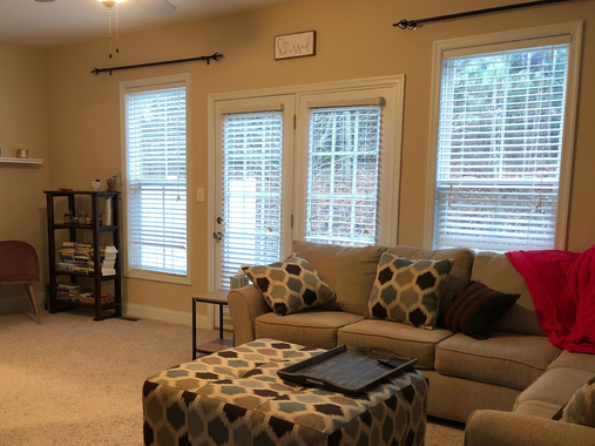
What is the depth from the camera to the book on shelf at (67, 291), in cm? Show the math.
Edge pixels: (55, 292), (80, 292)
Actual span parallel to the image plane: about 25.2 cm
Span in the image = 80 - 55 = 25 px
Focal length: about 550 px
Depth = focal length * actual span / span in the image = 550 * 25.2 / 25 = 554.4 cm
